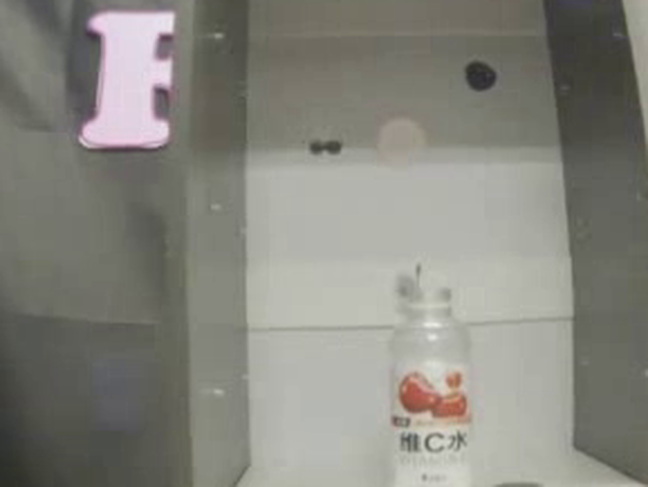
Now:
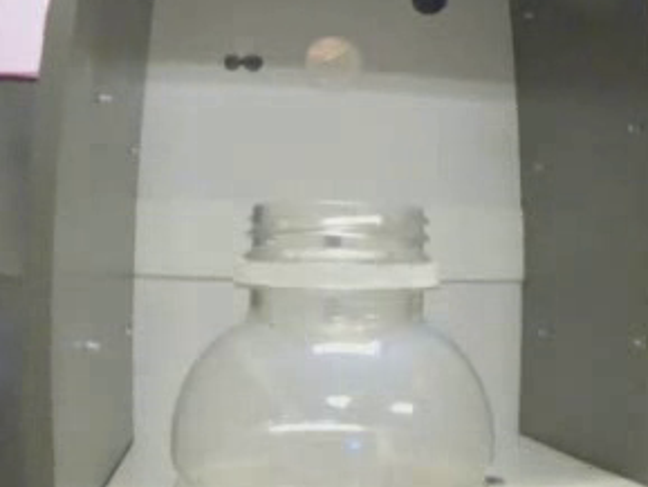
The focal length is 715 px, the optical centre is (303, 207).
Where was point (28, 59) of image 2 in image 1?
[142, 132]
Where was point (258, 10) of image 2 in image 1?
[335, 100]
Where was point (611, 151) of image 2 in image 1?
[623, 215]
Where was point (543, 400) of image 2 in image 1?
[589, 418]
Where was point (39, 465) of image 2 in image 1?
out of view
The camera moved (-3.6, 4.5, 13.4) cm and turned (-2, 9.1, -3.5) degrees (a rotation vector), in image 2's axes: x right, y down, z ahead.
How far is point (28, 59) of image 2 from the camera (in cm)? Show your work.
In image 1: (142, 132)
Lens distortion: too large to triangulate
Depth ≈ 105.0 cm
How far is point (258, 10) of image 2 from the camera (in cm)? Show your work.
In image 1: (335, 100)
Lens distortion: too large to triangulate
Depth ≈ 63.3 cm
